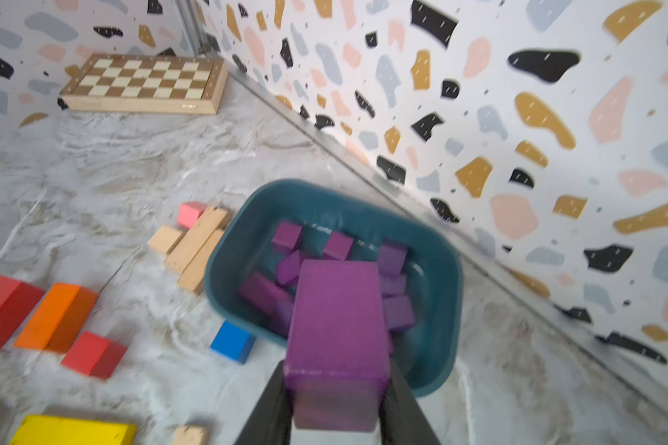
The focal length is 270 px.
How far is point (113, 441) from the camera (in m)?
0.226
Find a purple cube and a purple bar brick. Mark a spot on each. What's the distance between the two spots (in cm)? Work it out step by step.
Purple cube: pixel (337, 359), depth ≈ 7.6 cm
Purple bar brick: pixel (398, 309), depth ≈ 28.2 cm
Gap across the image ≈ 8.3 cm
Depth gap = 28.2 - 7.6 = 20.6 cm
Straight-line distance = sqrt(gap across the image^2 + depth gap^2) = sqrt(8.3^2 + 20.6^2) = 22.2 cm
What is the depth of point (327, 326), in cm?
8.3
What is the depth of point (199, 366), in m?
0.272
